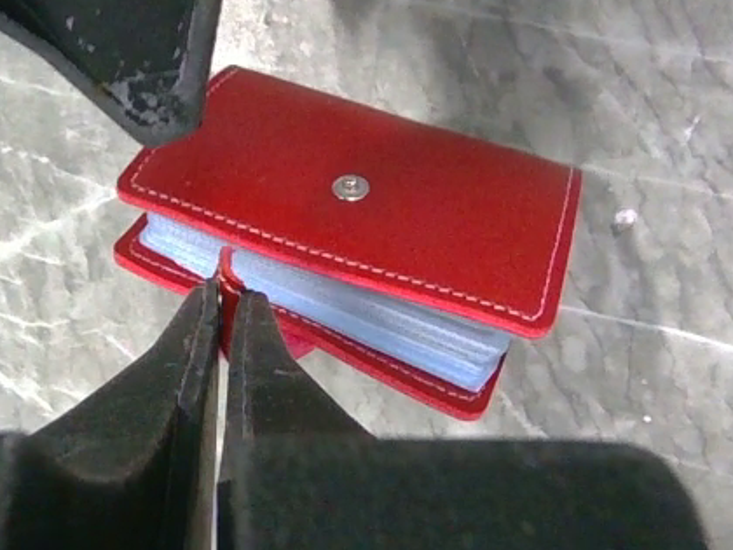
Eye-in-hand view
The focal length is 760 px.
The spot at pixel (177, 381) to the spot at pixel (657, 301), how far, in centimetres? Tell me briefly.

My estimate is 16 cm.

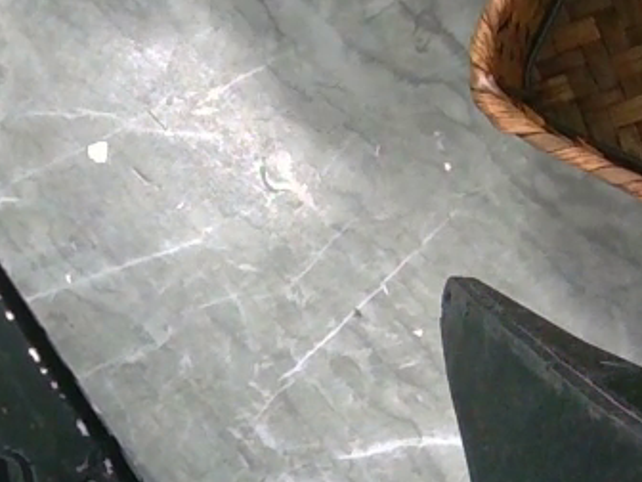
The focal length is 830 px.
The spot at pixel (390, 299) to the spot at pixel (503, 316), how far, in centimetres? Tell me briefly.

My estimate is 17 cm.

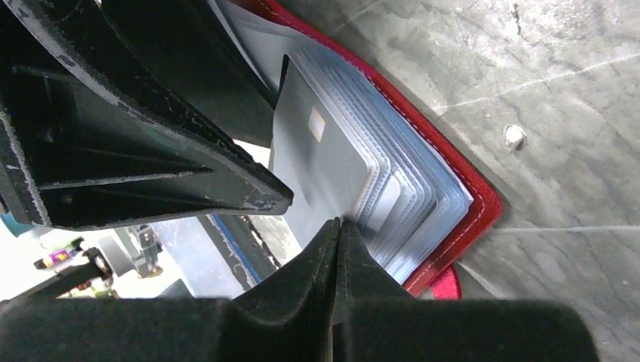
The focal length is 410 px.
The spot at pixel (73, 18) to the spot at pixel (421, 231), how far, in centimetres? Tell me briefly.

My estimate is 11 cm.

